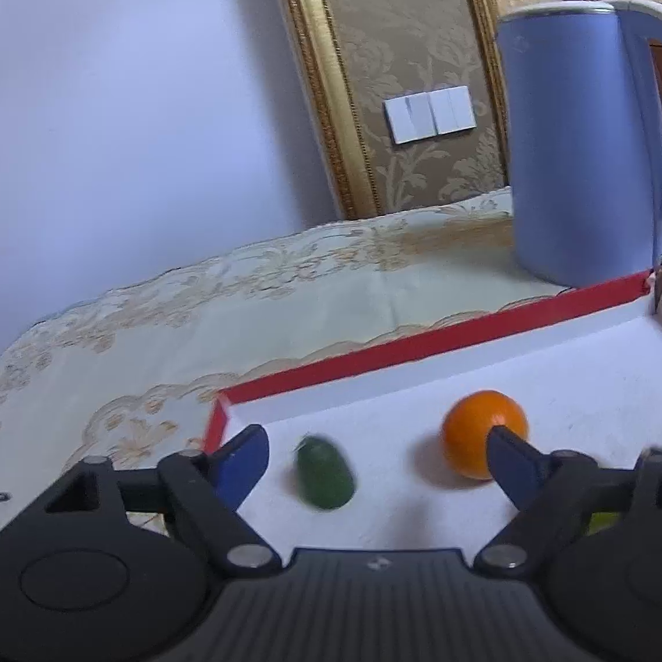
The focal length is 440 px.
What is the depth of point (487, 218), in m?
0.495
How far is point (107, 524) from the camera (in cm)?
6.1
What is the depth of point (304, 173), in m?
0.846
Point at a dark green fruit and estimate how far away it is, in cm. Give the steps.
Pixel: (324, 472)
Opposite edges: (296, 476), (351, 468)
Span in pixels = sqrt((351 - 296)**2 + (476 - 468)**2) = 56 px
True span ~ 2.8 cm
Distance from the camera = focal length * true span / span in pixels = 440 * 2.8 / 56 = 22.0 cm
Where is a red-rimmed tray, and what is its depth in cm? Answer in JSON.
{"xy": [448, 330], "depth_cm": 26.5}
